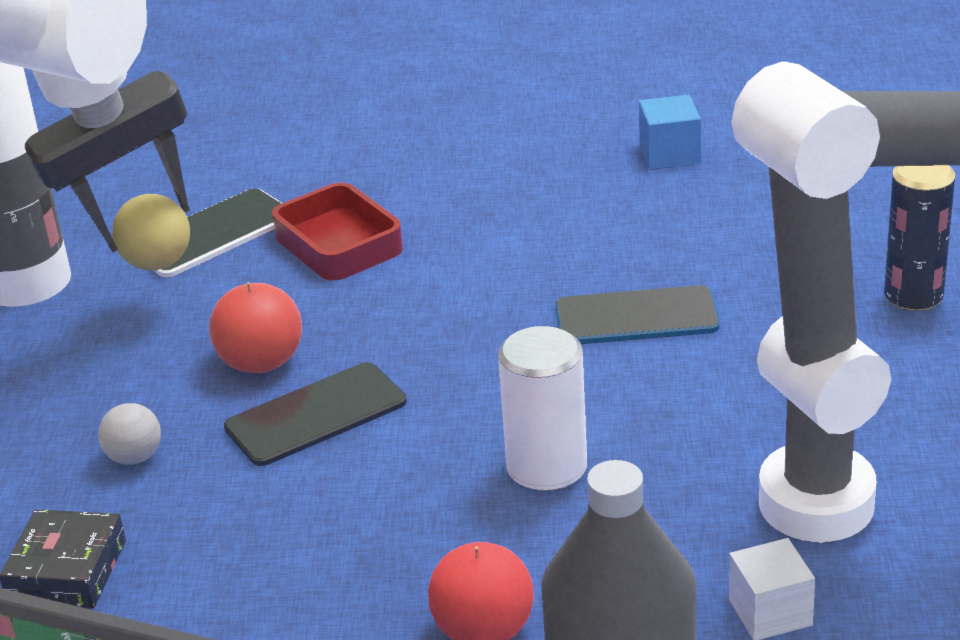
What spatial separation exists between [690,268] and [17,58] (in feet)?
2.125

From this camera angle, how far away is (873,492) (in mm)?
1389

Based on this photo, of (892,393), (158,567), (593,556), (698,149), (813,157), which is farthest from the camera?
(698,149)

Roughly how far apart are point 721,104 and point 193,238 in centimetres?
59.5

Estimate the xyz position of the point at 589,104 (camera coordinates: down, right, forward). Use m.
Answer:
(-0.237, 0.121, 1.997)

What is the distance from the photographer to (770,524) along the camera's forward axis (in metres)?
1.405

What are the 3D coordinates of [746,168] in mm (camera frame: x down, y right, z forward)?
(-155, 274, 1861)

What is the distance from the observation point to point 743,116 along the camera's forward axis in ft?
4.010

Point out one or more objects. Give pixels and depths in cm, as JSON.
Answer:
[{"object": "cube", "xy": [670, 132], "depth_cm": 184.8}]

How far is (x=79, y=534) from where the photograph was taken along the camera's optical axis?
1.411m

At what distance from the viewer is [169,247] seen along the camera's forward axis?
164.1cm

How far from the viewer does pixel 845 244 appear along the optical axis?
1.258 meters

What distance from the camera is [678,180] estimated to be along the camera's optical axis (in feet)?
6.069

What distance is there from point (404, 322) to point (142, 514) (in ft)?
1.070

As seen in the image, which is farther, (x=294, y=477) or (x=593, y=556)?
(x=294, y=477)

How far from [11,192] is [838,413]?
0.799 metres

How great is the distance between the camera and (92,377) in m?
1.634
